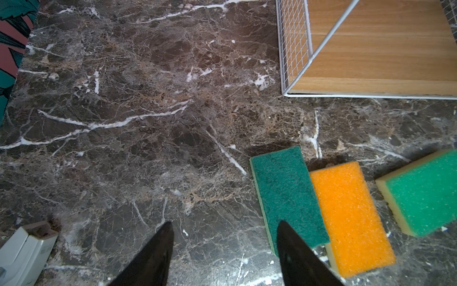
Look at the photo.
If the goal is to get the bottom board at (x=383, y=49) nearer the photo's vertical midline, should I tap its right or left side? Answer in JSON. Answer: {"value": "right"}
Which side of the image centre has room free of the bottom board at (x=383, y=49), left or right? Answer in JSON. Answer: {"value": "left"}
